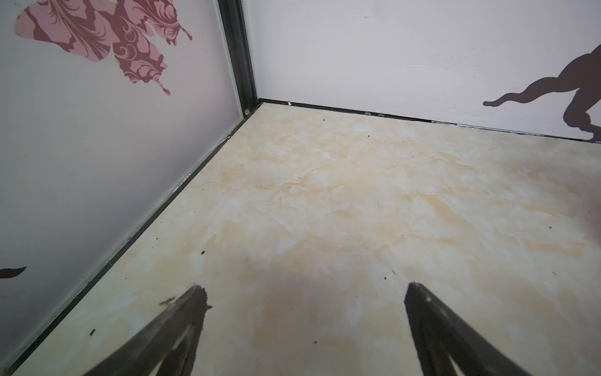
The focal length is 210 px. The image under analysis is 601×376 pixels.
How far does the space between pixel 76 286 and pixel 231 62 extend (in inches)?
15.40

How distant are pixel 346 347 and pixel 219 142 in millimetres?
379

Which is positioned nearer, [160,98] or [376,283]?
[376,283]

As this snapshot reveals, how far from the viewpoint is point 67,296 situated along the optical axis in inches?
8.58

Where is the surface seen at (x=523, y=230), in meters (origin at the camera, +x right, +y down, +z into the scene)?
(0.233, 0.051, 0.222)

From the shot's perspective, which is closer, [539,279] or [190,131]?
[539,279]

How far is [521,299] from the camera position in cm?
17.6

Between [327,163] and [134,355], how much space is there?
269 mm

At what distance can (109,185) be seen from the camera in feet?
0.82

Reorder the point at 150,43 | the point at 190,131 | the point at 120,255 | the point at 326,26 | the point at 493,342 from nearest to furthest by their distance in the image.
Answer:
1. the point at 493,342
2. the point at 120,255
3. the point at 150,43
4. the point at 190,131
5. the point at 326,26

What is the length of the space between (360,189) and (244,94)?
0.34 meters

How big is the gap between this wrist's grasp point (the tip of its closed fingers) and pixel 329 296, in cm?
9.9

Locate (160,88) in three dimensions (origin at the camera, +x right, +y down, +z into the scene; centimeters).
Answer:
(-20.0, -11.8, 29.2)

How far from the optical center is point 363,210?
0.799 ft

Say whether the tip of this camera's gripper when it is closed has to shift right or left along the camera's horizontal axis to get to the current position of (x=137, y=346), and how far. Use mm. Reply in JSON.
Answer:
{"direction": "left", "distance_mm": 48}

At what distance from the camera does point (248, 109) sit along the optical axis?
1.570 ft

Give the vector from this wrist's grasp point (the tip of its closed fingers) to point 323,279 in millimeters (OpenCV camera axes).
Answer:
(18, 35, 96)

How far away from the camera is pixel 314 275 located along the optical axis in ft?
0.63

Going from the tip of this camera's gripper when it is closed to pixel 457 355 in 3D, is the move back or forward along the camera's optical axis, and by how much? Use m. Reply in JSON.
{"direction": "back", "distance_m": 0.029}

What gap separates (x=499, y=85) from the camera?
0.36 m

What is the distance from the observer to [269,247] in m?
0.21

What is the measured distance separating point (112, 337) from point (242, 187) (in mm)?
166

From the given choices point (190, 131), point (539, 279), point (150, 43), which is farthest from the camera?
point (190, 131)

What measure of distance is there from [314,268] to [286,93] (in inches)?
14.71

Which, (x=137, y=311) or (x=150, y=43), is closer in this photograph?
(x=137, y=311)

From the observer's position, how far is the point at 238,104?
1.515ft

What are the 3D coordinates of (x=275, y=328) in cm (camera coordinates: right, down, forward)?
(-2.2, 11.0, 16.5)
